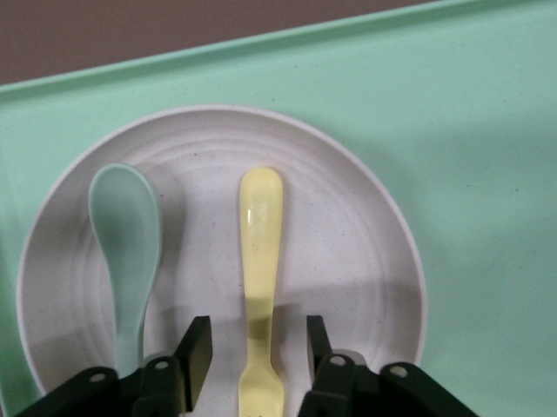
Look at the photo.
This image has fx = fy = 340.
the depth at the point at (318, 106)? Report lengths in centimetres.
17.5 centimetres

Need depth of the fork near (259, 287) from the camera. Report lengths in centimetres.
17.4 centimetres

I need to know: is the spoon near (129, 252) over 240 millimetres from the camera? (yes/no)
no

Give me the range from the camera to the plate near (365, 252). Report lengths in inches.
7.0 inches

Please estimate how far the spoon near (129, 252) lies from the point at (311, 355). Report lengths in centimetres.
10.6 centimetres

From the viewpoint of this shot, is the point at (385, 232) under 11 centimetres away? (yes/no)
no

